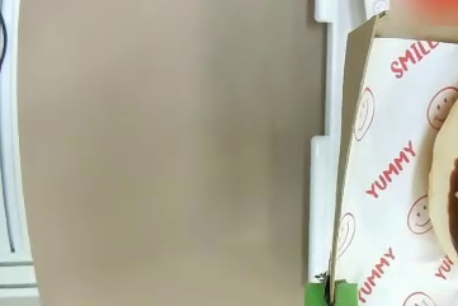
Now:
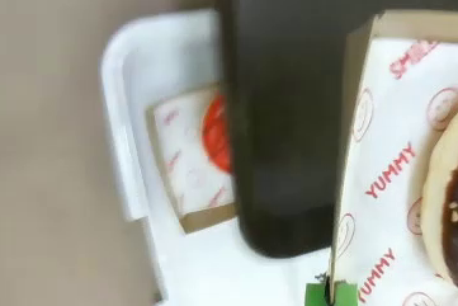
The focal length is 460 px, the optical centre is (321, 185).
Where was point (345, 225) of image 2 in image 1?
moved
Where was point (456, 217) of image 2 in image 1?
moved
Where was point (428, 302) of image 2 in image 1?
moved
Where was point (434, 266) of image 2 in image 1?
moved
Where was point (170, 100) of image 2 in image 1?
out of view
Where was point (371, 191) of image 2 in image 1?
moved
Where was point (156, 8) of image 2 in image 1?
out of view
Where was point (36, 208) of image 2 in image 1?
out of view
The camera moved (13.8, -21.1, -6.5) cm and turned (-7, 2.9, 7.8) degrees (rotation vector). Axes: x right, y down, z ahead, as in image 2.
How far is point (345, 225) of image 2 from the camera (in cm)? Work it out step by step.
Match in image 1: it moved, so can't triangulate
Depth: about 16.1 cm
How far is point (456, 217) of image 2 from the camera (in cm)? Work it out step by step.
Match in image 1: it moved, so can't triangulate
Depth: about 15.9 cm
